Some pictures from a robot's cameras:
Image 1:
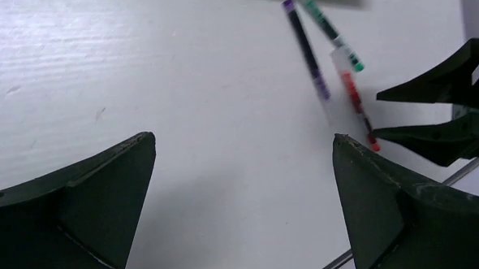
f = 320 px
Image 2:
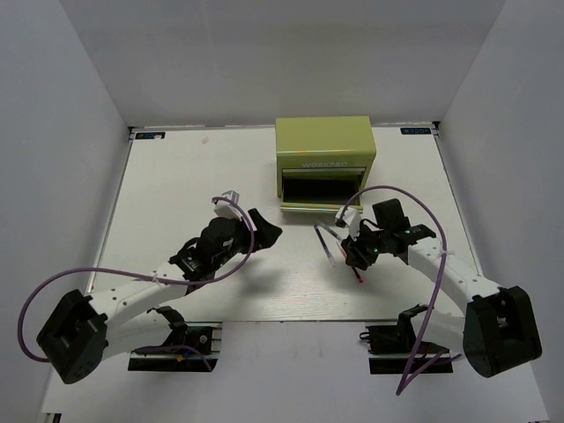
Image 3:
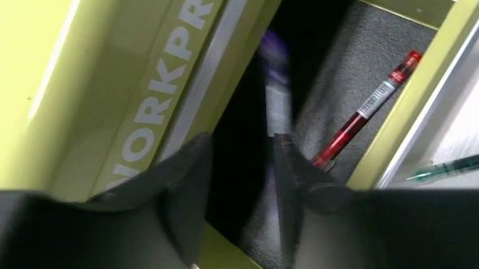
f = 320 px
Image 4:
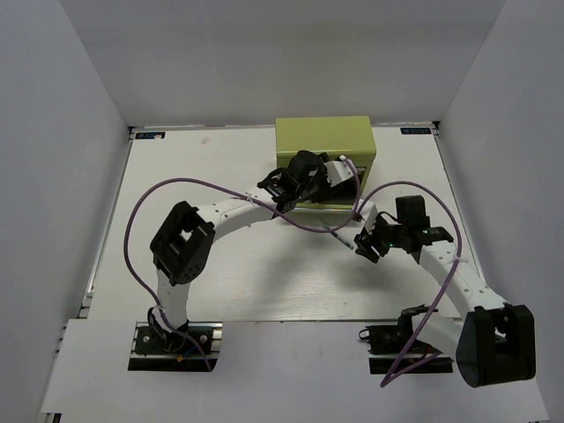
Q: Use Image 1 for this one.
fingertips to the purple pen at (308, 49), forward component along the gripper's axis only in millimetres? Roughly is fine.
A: 171
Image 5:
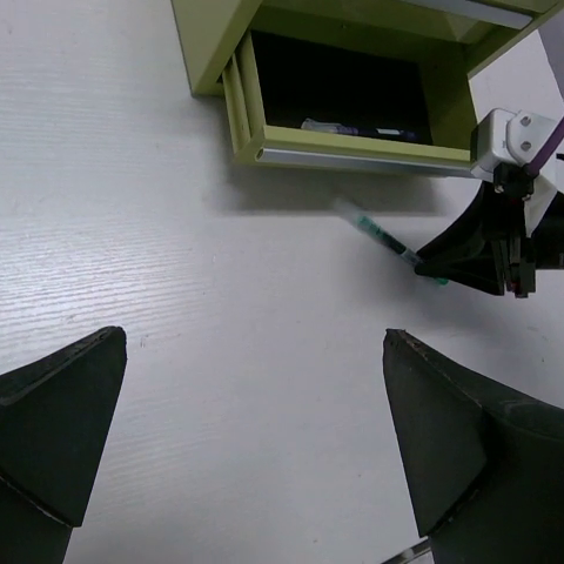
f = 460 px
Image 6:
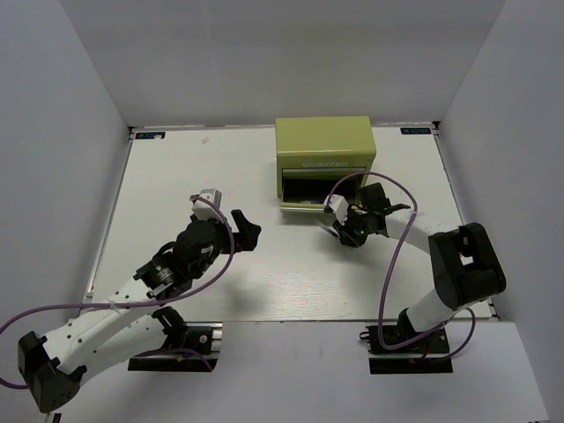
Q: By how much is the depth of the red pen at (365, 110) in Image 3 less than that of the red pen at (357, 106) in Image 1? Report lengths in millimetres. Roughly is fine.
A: 146
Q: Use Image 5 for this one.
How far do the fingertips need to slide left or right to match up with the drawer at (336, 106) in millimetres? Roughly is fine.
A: right: 66
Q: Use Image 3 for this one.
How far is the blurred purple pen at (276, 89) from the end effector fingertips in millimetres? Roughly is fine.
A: 133
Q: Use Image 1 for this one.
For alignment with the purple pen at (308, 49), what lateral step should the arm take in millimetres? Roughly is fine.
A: right: 60
